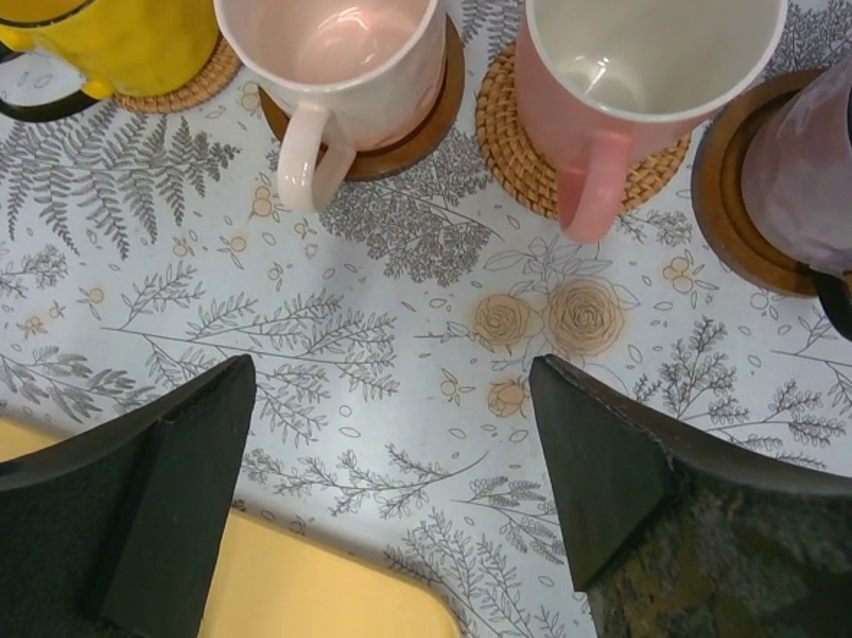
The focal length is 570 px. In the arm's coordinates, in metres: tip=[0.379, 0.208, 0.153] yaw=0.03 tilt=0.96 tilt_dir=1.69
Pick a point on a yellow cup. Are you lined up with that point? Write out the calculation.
Yellow cup: at (87, 2)
Going straight down, the gripper lands at: (431, 356)
Error right in the image ≈ -0.128 m
Error up in the image ≈ 0.143 m
Image right, in the arm's axes = (cos(yaw), sin(yaw)) = (cos(0.03), sin(0.03)) = (1.000, 0.030)
Image up, in the arm's axes = (-sin(yaw), cos(yaw)) = (-0.030, 1.000)
Move = error right * image right + error up * image up = -0.128 * (1.000, 0.030) + 0.143 * (-0.030, 1.000) = (-0.132, 0.139) m
New position = tip + move = (0.379, 0.208) + (-0.132, 0.139) = (0.247, 0.347) m
Distance to move = sqrt((-0.132)^2 + 0.139^2) = 0.192 m
Lined up (within 0.02 m)? 0.192 >= 0.02, so no
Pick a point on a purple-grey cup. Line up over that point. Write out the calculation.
Purple-grey cup: at (809, 162)
Going straight down, the gripper lands at: (431, 356)
Error right in the image ≈ 0.148 m
Error up in the image ≈ 0.074 m
Image right, in the arm's axes = (cos(yaw), sin(yaw)) = (cos(0.03), sin(0.03)) = (1.000, 0.030)
Image up, in the arm's axes = (-sin(yaw), cos(yaw)) = (-0.030, 1.000)
Move = error right * image right + error up * image up = 0.148 * (1.000, 0.030) + 0.074 * (-0.030, 1.000) = (0.146, 0.078) m
New position = tip + move = (0.379, 0.208) + (0.146, 0.078) = (0.525, 0.286) m
Distance to move = sqrt(0.146^2 + 0.078^2) = 0.166 m
Lined up before the move (within 0.02 m)? 0.166 >= 0.02, so no
